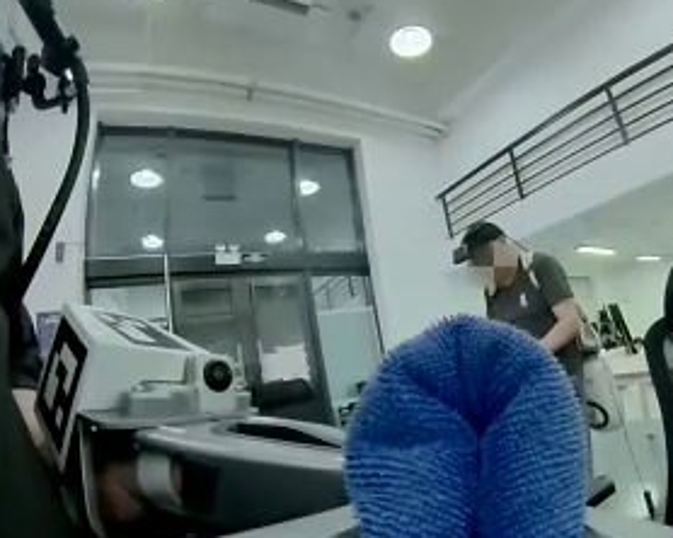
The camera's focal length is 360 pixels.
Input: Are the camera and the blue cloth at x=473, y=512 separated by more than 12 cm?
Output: no
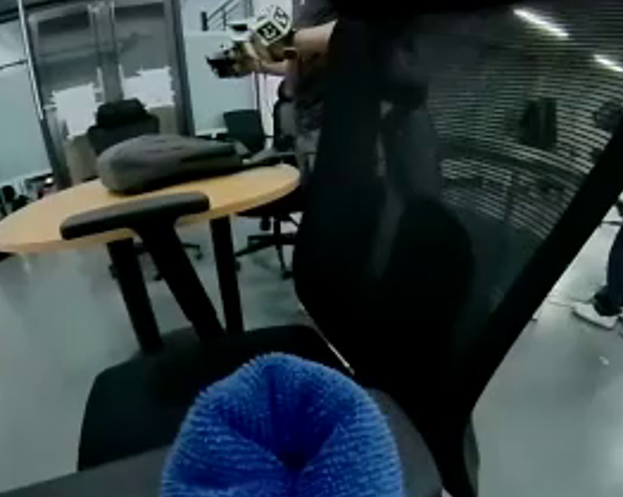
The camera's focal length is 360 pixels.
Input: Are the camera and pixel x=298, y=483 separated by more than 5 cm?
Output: yes
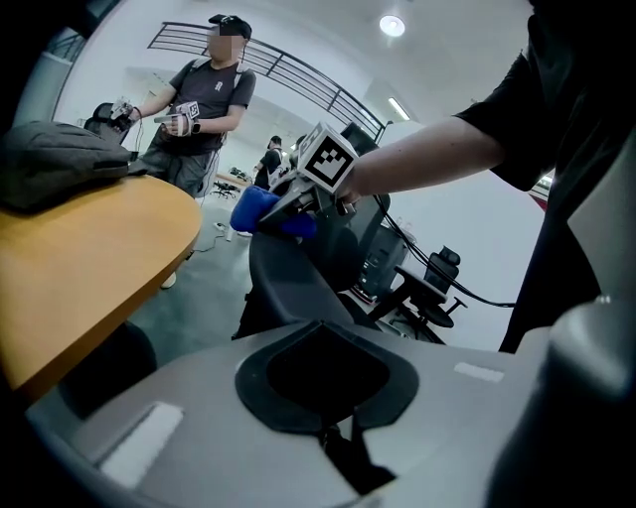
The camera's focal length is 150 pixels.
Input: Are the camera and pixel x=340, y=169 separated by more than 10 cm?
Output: yes
